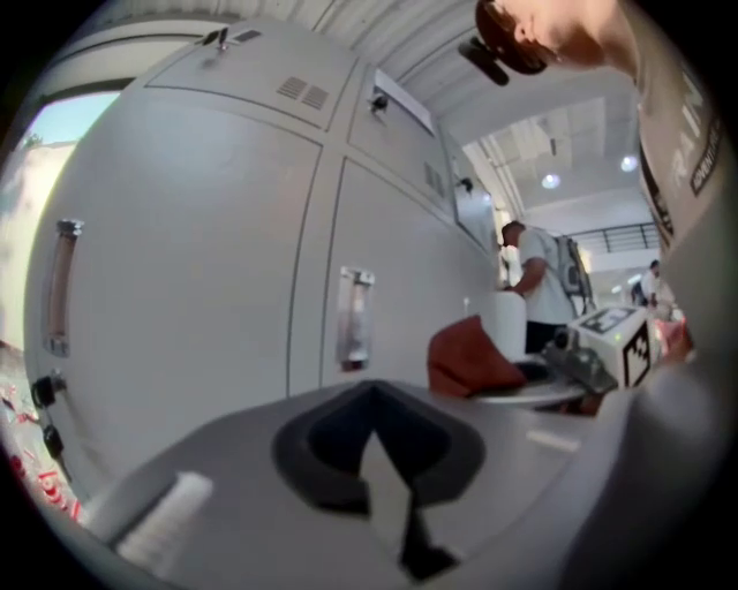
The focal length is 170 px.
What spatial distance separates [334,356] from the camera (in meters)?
0.165

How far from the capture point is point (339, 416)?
7.1 cm

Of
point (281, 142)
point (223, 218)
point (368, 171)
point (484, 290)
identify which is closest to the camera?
point (223, 218)

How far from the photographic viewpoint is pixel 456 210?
371mm

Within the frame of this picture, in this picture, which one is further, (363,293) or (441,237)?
(441,237)

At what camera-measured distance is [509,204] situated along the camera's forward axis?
4420 mm

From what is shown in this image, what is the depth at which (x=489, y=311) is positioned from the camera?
47.4 centimetres

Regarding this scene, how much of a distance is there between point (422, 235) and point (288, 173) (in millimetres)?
211

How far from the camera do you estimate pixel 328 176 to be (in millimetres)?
171

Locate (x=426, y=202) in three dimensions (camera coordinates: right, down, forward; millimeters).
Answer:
(102, -171, 289)

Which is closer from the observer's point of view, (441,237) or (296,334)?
(296,334)

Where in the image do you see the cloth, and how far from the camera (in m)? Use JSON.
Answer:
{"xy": [468, 357], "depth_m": 0.108}

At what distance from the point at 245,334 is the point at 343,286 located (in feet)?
0.327

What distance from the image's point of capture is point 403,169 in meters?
0.258

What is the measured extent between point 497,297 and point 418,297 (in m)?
0.476

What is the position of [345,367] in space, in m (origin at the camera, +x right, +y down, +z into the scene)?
(-0.026, 0.074, 0.170)

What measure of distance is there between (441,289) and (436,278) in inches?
0.93

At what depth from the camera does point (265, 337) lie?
0.128 metres
